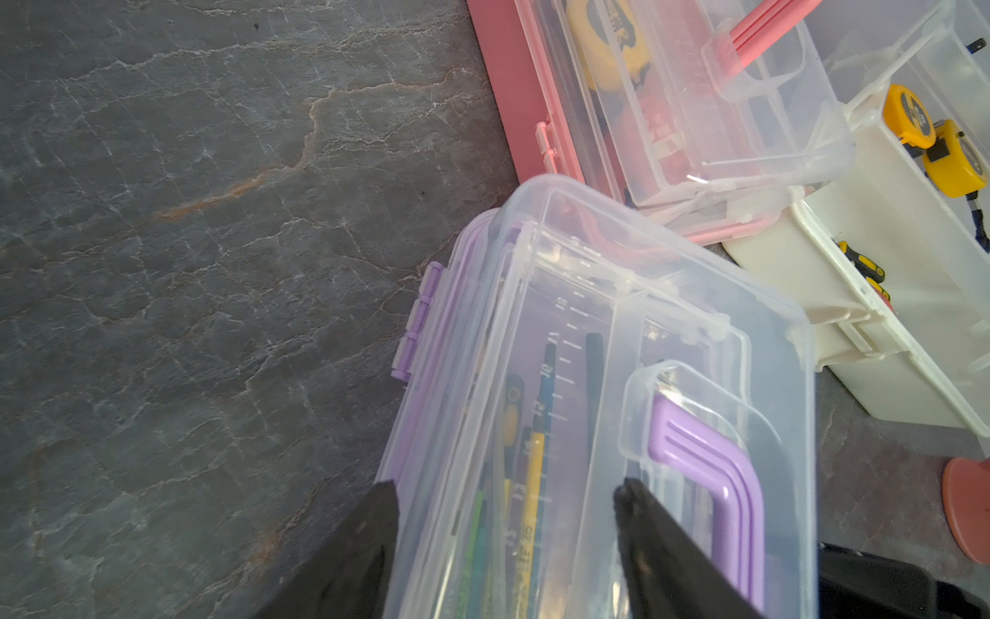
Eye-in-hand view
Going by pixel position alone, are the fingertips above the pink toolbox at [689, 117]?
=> No.
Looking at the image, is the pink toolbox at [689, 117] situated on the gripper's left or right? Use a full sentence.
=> In the photo, the pink toolbox at [689, 117] is found to the right of the gripper.
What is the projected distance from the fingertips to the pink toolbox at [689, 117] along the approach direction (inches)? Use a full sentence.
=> To be level with the pink toolbox at [689, 117], the gripper must still advance 5.1 in.
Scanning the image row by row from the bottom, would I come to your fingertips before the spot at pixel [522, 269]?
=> Yes.
